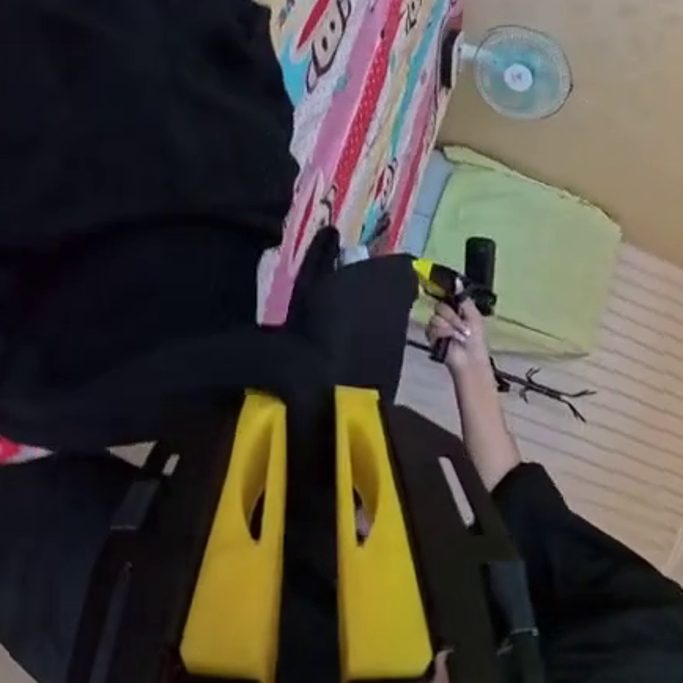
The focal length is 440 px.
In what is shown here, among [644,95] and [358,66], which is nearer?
[358,66]

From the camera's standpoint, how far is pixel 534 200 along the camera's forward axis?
6.828 feet

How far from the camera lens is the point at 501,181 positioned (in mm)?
2080

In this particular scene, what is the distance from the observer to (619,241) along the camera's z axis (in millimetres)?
2112

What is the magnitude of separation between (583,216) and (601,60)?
1004 millimetres

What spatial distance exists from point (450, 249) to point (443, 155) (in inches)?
19.87

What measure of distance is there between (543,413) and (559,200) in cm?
112.8

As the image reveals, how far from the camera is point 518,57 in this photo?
116.9cm

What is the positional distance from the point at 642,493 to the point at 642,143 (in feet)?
6.309

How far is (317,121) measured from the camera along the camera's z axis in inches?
24.26

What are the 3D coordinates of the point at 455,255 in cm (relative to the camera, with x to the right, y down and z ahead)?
(54.1, -41.3, 206.0)

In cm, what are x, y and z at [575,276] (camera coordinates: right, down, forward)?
(118.9, -35.6, 208.7)

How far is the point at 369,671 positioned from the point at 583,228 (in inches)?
97.47

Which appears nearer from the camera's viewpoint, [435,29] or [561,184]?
[435,29]

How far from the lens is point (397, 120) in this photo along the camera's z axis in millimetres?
1006

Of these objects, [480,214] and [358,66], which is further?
[480,214]

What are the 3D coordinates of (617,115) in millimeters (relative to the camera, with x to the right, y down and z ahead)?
(1069, -904, 1429)

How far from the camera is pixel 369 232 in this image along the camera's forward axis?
3.375 ft

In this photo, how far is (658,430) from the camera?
2213mm

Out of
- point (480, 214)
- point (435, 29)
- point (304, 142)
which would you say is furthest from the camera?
point (480, 214)

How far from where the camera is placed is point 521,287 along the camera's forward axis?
207.5 cm

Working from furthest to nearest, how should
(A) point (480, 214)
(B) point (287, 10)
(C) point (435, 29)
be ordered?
1. (A) point (480, 214)
2. (C) point (435, 29)
3. (B) point (287, 10)

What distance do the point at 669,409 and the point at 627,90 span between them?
1848mm
